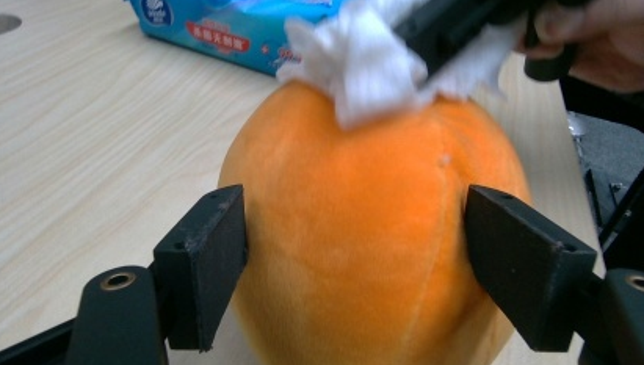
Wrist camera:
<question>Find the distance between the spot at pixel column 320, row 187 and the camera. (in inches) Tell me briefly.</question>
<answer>Roughly 3.9 inches.</answer>
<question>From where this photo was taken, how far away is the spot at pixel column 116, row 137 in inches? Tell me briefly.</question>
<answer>8.9 inches.</answer>
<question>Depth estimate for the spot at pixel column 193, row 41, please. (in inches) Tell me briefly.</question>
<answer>Somewhere near 11.7 inches.</answer>
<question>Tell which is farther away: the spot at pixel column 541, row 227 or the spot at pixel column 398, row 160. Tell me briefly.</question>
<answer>Farther: the spot at pixel column 398, row 160</answer>
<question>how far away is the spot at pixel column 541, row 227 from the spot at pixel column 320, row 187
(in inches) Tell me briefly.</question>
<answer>Straight line: 2.2 inches.</answer>
